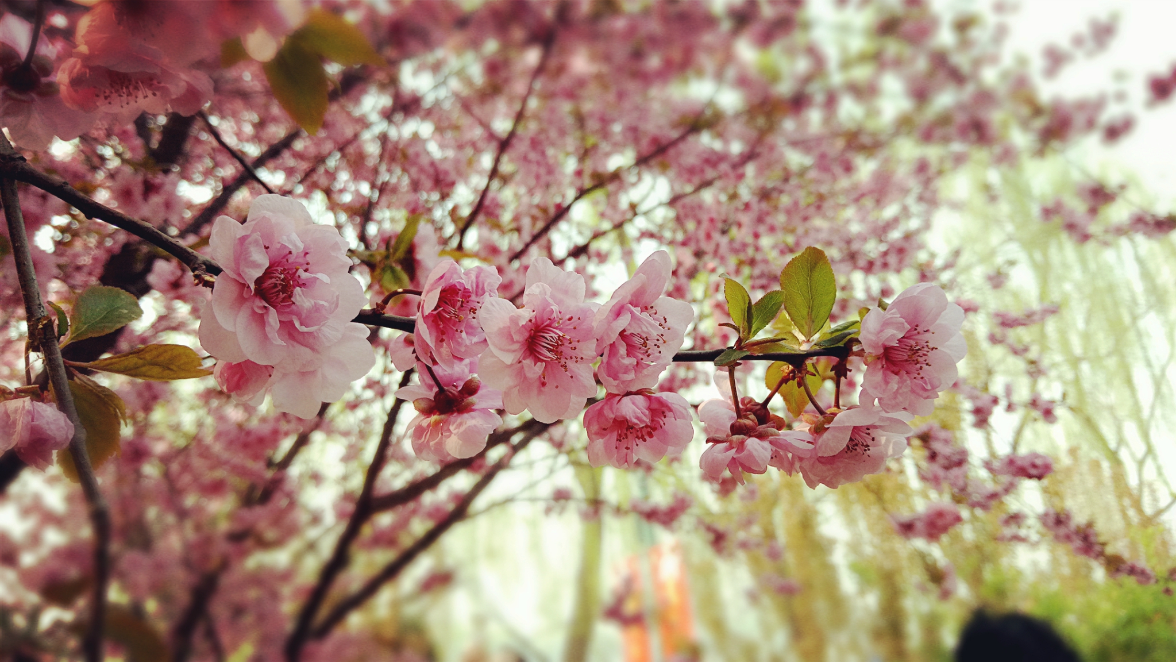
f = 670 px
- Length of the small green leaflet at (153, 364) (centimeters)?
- 3.2 centimeters
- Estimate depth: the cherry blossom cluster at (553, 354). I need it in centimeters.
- 15.3 centimeters
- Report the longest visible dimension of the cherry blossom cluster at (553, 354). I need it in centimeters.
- 17.0 centimeters
